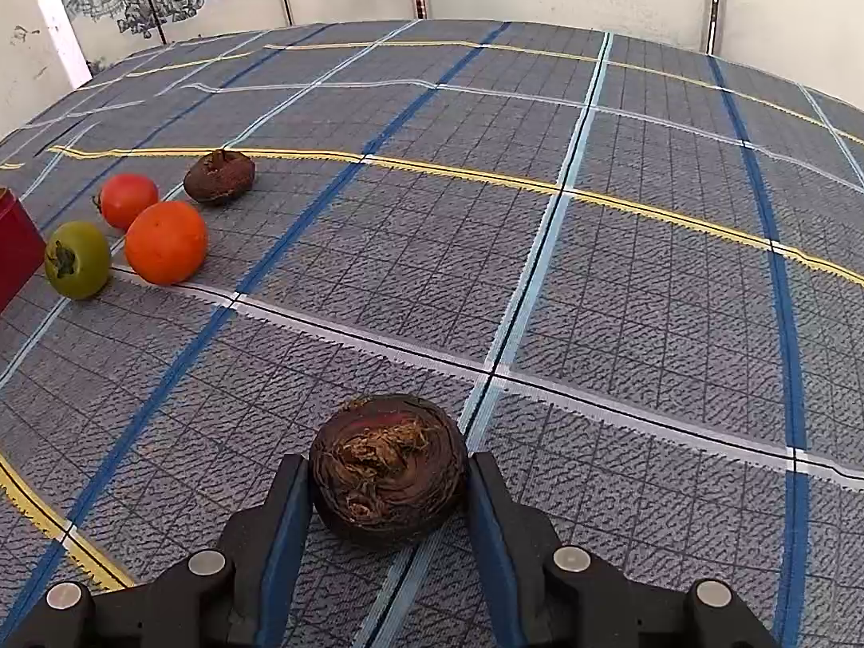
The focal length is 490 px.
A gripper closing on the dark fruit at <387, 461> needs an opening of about 1.4 inches.
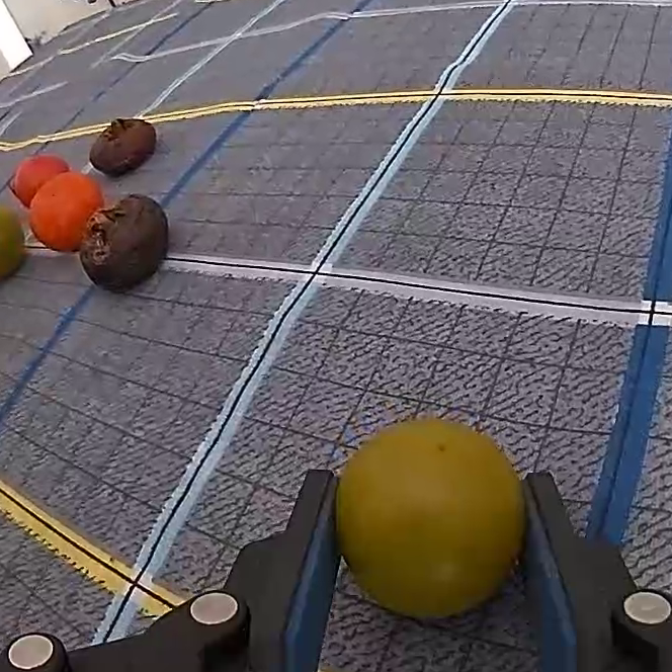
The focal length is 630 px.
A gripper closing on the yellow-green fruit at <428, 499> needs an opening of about 1.2 inches.
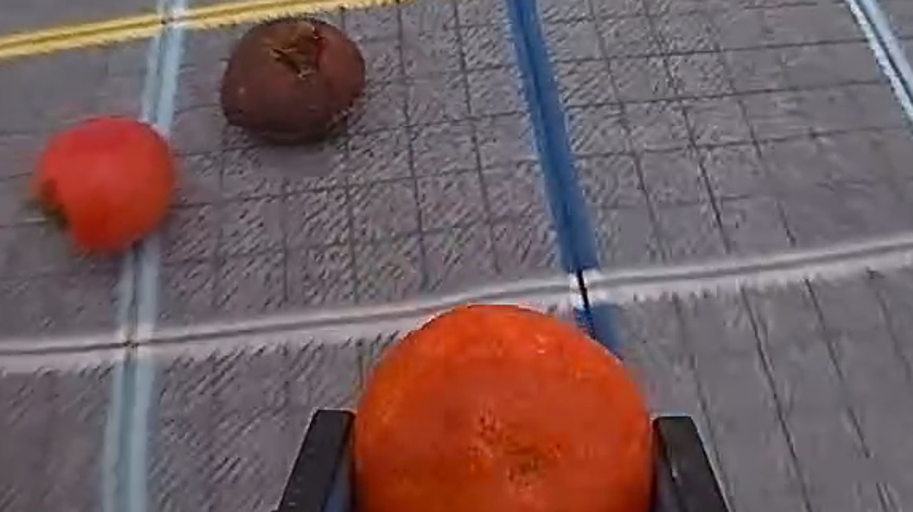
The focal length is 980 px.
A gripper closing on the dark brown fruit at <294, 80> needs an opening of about 1.4 inches.
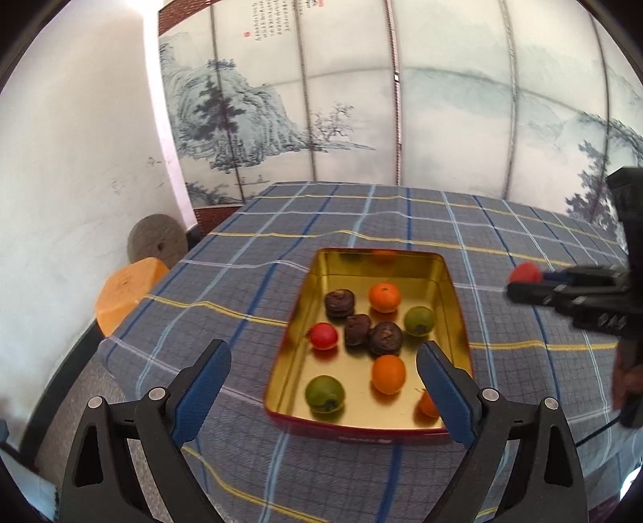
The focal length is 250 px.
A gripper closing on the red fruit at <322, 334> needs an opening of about 1.2 inches.
